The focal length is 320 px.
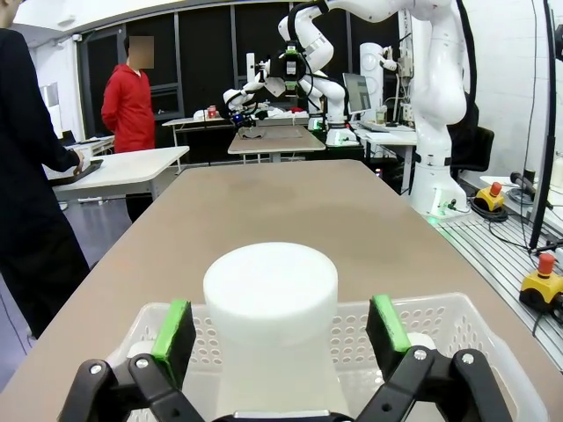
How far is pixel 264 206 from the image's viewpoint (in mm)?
670

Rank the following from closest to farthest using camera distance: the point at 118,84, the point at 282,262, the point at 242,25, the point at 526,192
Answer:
the point at 282,262
the point at 526,192
the point at 118,84
the point at 242,25

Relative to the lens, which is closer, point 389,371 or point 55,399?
point 389,371

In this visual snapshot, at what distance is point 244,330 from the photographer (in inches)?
4.00

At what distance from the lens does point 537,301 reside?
46.5 cm

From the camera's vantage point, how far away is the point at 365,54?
13.762ft

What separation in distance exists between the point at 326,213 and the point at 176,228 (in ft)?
0.962

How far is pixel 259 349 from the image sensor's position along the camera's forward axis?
0.341 feet

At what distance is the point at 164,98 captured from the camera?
15.144ft

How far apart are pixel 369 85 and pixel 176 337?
183.57 inches

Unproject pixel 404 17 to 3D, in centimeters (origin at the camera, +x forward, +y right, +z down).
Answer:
(431.3, 208.3, -335.4)

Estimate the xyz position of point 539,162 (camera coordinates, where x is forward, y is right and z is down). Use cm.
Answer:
(218.7, 237.9, -50.2)

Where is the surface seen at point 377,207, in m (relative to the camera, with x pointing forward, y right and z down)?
(0.644, 0.204, -0.021)

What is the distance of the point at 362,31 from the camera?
4522 mm

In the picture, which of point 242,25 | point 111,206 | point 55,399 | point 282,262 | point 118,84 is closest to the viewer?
point 282,262

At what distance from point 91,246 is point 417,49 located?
204.13 inches

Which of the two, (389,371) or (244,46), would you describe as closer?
(389,371)

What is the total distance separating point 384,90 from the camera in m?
4.816

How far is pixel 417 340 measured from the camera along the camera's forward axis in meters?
0.104

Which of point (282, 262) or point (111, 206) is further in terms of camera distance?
point (111, 206)

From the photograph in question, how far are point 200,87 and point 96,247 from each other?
316.0cm

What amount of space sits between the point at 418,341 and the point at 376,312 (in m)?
0.024

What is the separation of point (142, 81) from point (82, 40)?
3.576m
